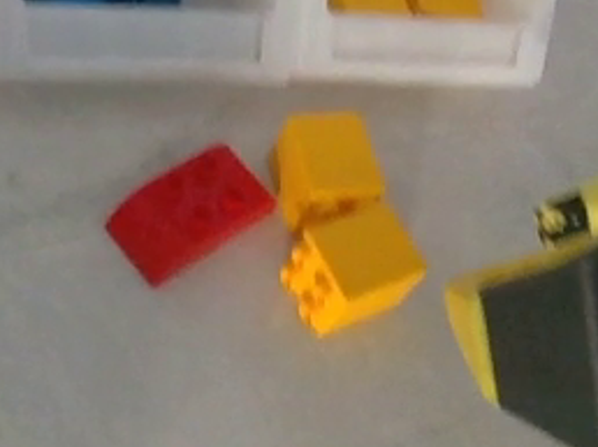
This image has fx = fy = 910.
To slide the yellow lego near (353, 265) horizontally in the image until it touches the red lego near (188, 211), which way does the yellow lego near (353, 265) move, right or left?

left

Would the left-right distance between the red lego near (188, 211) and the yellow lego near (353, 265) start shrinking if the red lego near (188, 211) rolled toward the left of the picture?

no

